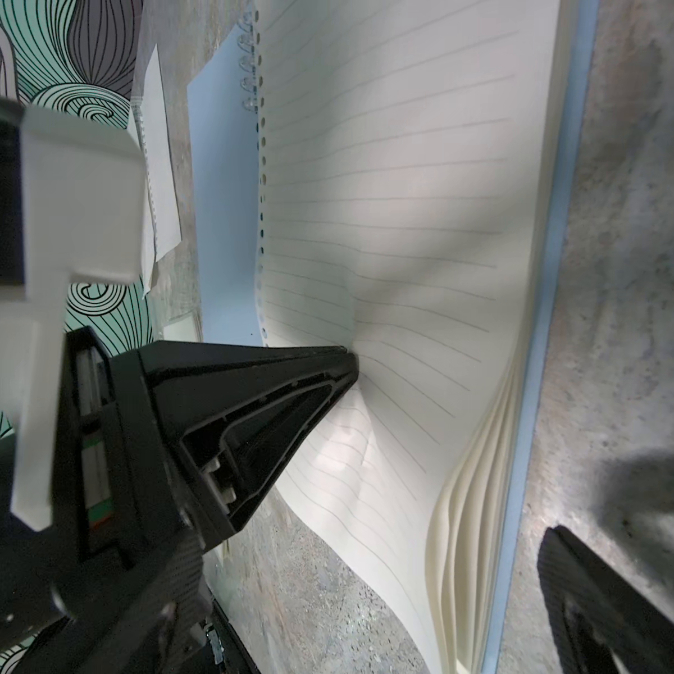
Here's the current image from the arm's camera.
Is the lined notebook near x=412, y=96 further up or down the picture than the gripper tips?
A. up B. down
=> A.
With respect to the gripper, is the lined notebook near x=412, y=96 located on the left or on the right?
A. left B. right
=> B.
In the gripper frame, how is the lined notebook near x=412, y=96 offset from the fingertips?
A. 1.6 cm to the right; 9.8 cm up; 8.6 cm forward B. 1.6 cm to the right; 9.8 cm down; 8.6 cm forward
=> A.
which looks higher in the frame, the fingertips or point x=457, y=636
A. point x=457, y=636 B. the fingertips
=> B.
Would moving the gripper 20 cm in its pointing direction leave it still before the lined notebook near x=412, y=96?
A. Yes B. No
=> B.
